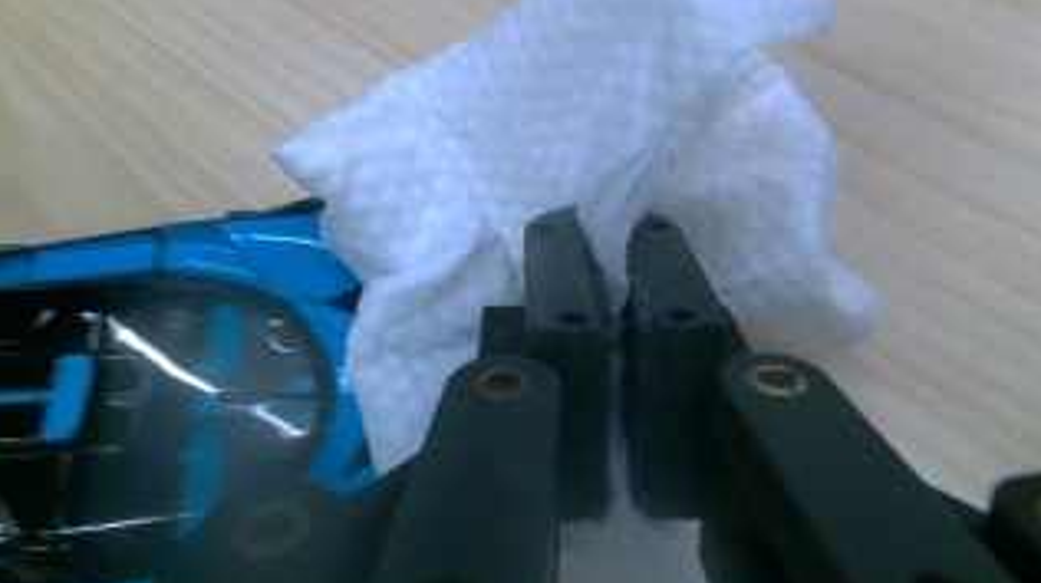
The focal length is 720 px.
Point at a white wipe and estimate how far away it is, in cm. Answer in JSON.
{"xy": [614, 107], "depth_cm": 9.8}
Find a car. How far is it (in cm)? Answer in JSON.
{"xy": [84, 380], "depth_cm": 9.4}
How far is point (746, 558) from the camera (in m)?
0.065
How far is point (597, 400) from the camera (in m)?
0.074
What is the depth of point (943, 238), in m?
0.125
